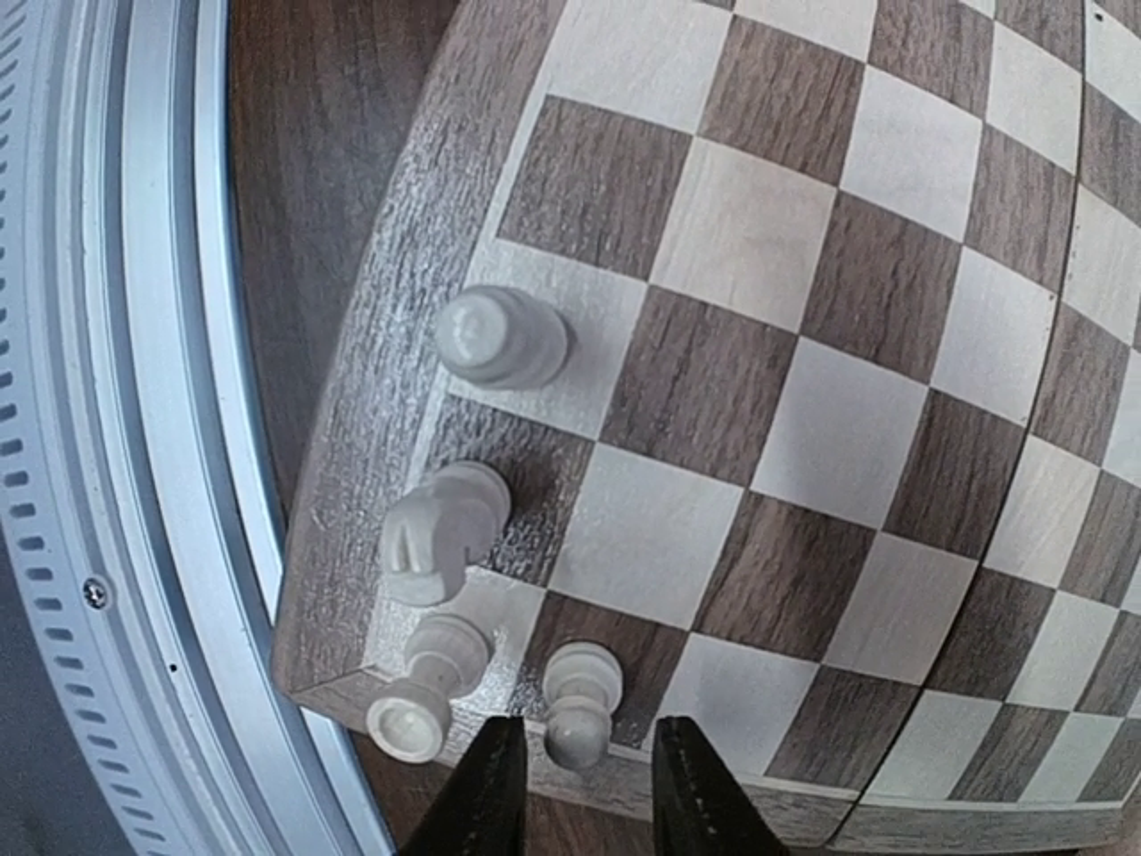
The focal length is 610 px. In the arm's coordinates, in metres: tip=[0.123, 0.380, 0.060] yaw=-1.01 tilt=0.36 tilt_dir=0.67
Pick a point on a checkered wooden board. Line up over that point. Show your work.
Checkered wooden board: pixel (822, 473)
Going straight down, the gripper lands at: (589, 747)
Gap right in the image ≈ 0.045 m
Gap up in the image ≈ 0.043 m
Image right, in the arm's axes = (cos(yaw), sin(yaw)) = (cos(-1.01), sin(-1.01)) = (0.532, -0.847)
Image up, in the arm's axes = (-sin(yaw), cos(yaw)) = (0.847, 0.532)
Move = gap right * image right + gap up * image up = 0.045 * (0.532, -0.847) + 0.043 * (0.847, 0.532) = (0.060, -0.015) m
Goal = tip + move = (0.123, 0.380) + (0.060, -0.015) = (0.183, 0.365) m
Distance to move = sqrt(0.060^2 + (-0.015)^2) = 0.062 m
Lined up before the move (within 0.02 m)? 0.062 >= 0.02, so no
